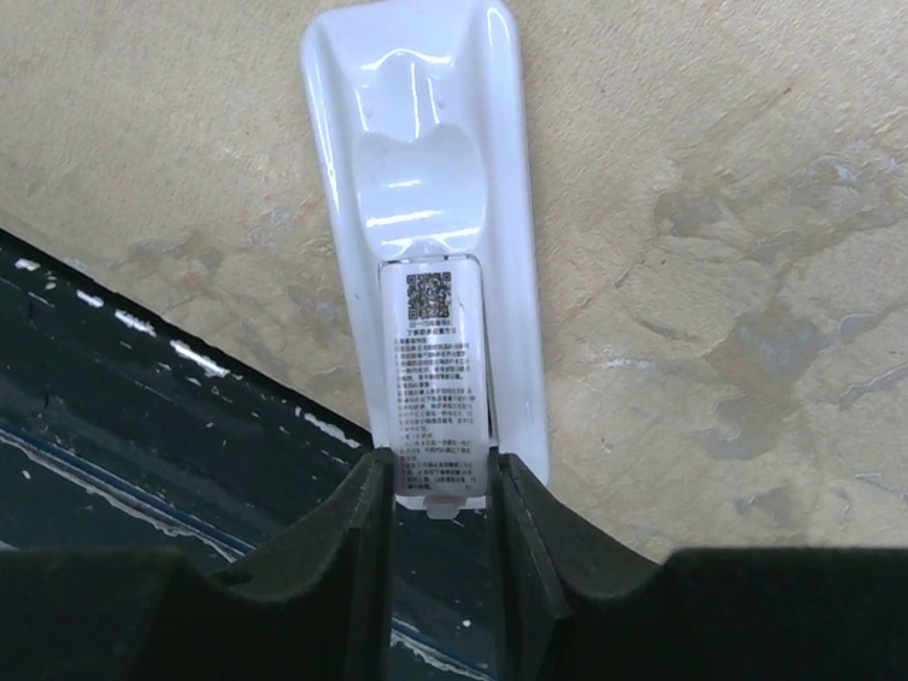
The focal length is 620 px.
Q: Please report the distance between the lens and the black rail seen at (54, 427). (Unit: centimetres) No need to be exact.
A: About 20 cm
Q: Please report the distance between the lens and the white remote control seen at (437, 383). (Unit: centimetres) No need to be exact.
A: About 14 cm
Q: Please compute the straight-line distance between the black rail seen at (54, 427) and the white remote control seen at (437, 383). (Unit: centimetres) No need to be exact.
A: About 14 cm
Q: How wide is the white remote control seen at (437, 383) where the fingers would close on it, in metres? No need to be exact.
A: About 0.02 m
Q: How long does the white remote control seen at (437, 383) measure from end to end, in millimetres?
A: About 59 mm
